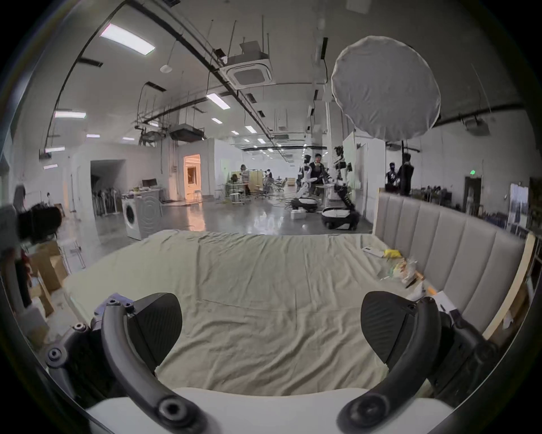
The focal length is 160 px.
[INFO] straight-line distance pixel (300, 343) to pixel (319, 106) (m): 7.98
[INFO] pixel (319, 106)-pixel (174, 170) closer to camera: pixel (319, 106)
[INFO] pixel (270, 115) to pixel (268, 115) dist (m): 0.08
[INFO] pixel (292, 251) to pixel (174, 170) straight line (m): 8.09
